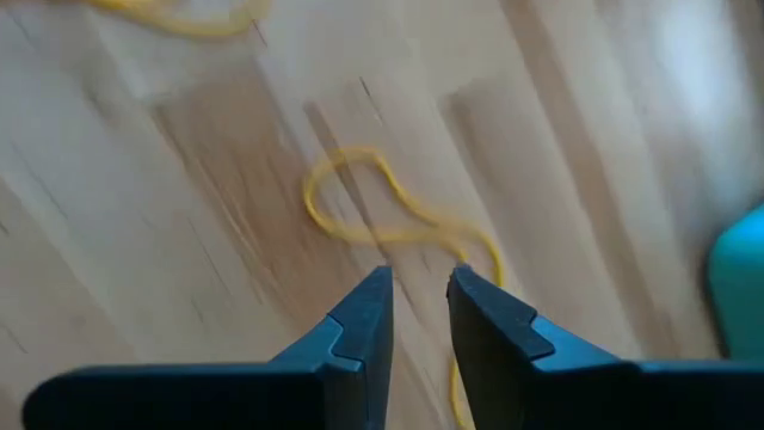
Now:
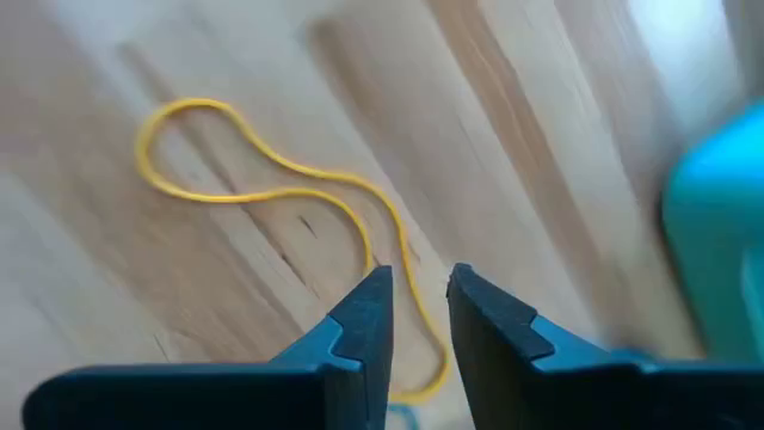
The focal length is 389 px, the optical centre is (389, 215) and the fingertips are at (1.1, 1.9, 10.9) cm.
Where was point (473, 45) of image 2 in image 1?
[568, 128]
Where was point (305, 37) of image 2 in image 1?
[443, 111]
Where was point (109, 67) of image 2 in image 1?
[293, 121]
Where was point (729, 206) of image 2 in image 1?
out of view
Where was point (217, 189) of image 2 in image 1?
[360, 228]
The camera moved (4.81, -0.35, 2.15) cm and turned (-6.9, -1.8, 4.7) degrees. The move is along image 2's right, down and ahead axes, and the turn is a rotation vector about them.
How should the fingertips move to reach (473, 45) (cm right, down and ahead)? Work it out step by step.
In image 1: (568, 128)
Lens distortion: small
Corrected for the turn = (568, 128) rotated by (6.9, 1.8, -4.7) degrees = (580, 60)
Shift in x = 580 - 473 = 107 px
Pixels from centre = 580 - 389 = 191 px
Depth = (focal length * move right - pixels from centre * move ahead) / shift = (389 * 4.81 - 191 * 2.15) / 107 = (1871.09 - 410.65) / 107 = 1460.44 / 107 = 13.6 cm
Right of the camera = (x - centre x) * depth / focal length = (473 - 389) * 13.6 / 389 = 2.9 cm
Down from the camera = (y - centre y) * depth / focal length = (45 - 215) * 13.6 / 389 = -5.9 cm
Offset = (right, down, depth) - fingertips = (2.9, -5.9, 13.6) - (1.1, 1.9, 10.9) = (1.8, -7.8, 2.7) cm
Would closing now pinch that exact spot? no
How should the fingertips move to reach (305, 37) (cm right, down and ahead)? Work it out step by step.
In image 1: (443, 111)
Lens distortion: small
Corrected for the turn = (443, 111) rotated by (6.9, 1.8, -4.7) degrees = (447, 53)
Shift in x = 447 - 305 = 142 px
Pixels from centre = 447 - 389 = 58 px
Depth = (focal length * move right - pixels from centre * move ahead) / shift = (389 * 4.81 - 58 * 2.15) / 142 = (1871.09 - 124.7) / 142 = 1746.39 / 142 = 12.3 cm
Right of the camera = (x - centre x) * depth / focal length = (305 - 389) * 12.3 / 389 = -2.7 cm
Down from the camera = (y - centre y) * depth / focal length = (37 - 215) * 12.3 / 389 = -5.6 cm
Offset = (right, down, depth) - fingertips = (-2.7, -5.6, 12.3) - (1.1, 1.9, 10.9) = (-3.8, -7.5, 1.4) cm
Would closing now pinch that exact spot? no
